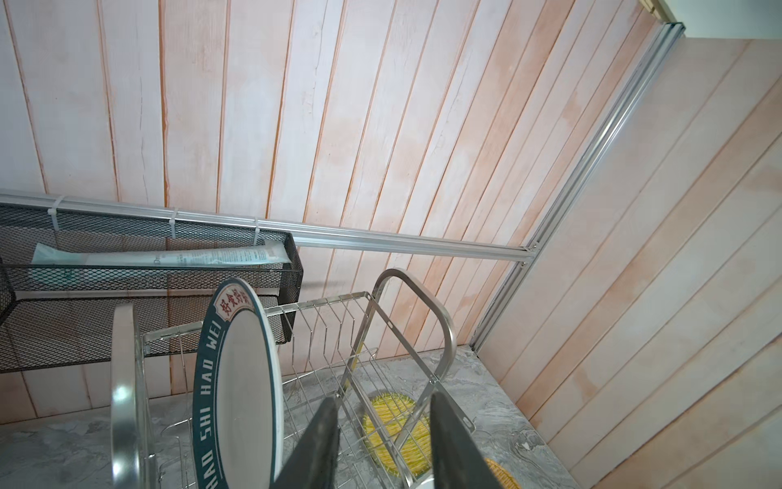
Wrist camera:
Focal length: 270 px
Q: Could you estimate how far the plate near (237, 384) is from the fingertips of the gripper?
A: 20 cm
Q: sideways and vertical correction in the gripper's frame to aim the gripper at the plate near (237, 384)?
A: 13 cm left / 12 cm down
